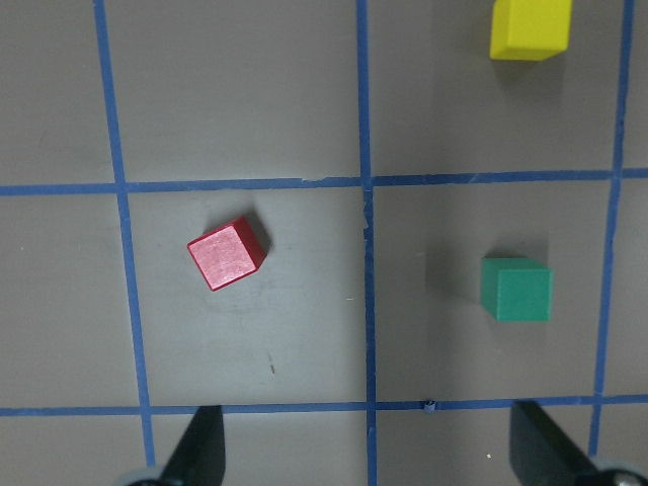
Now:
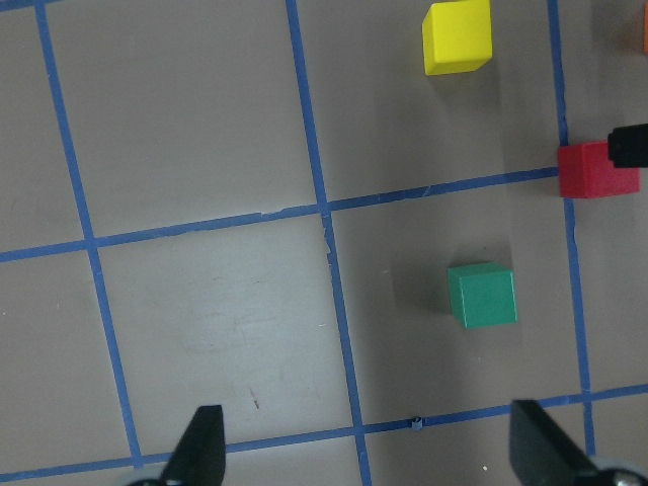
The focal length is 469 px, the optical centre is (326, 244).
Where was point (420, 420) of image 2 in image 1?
[433, 404]
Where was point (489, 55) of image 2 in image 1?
[563, 46]
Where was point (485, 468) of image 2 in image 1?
[489, 456]
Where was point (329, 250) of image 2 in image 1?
[367, 225]
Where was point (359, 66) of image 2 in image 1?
[425, 39]
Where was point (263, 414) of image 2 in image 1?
[278, 380]
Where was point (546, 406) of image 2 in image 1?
[555, 405]
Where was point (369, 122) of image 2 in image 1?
[425, 98]
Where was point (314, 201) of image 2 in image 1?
[357, 174]
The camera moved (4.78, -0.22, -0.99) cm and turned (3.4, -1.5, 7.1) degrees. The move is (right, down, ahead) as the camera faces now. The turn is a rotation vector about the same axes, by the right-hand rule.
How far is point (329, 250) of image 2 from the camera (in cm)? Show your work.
Same point in image 1: (367, 225)
Lens distortion: small
Without the rotation = (367, 225) rotated by (-3.4, 1.5, -7.1) degrees = (378, 247)
Shift in x = 378 - 329 = 49 px
Pixels from centre = 378 - 326 = 52 px
Depth = (focal length * move right - pixels from centre * move ahead) / shift = (469 * 4.78 - 52 * (-0.99)) / 49 = (2241.82 - (-51.48)) / 49 = 2293.3 / 49 = 46.8 cm
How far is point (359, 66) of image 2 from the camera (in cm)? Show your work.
Same point in image 1: (425, 39)
Lens distortion: small
Without the rotation = (425, 39) rotated by (-3.4, 1.5, -7.1) degrees = (411, 59)
Shift in x = 411 - 359 = 52 px
Pixels from centre = 411 - 326 = 85 px
Depth = (focal length * move right - pixels from centre * move ahead) / shift = (469 * 4.78 - 85 * (-0.99)) / 52 = (2241.82 - (-84.15)) / 52 = 2325.97 / 52 = 44.7 cm
